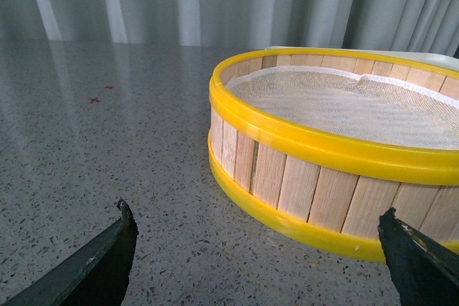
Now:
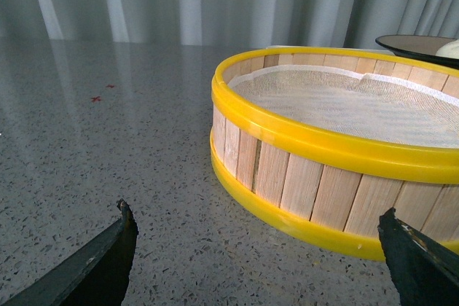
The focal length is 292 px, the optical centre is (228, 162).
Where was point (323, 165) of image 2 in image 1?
[320, 166]
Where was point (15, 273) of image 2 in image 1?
[12, 275]
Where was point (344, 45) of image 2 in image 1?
[342, 46]
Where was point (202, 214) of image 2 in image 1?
[200, 216]
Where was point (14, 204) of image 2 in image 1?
[12, 206]
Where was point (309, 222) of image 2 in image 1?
[306, 224]
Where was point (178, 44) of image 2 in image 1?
[177, 45]
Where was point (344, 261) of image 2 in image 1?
[342, 262]
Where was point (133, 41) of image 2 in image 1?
[132, 42]
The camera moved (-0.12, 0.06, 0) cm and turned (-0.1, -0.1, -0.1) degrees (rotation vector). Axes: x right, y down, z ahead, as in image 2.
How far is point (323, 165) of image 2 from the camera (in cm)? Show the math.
In image 1: (320, 166)
Lens distortion: small
Without the rotation = (320, 166) rotated by (0.1, 0.1, 0.1) degrees = (321, 166)
Disparity in x = 321 - 323 = -2 px, too small to triangulate
Depth ≈ 14.0 cm
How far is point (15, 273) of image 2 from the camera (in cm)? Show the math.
In image 1: (12, 275)
Lens distortion: small
Without the rotation = (12, 275) rotated by (0.1, 0.1, 0.1) degrees = (13, 274)
Disparity in x = 13 - 15 = -2 px, too small to triangulate
Depth ≈ 13.9 cm
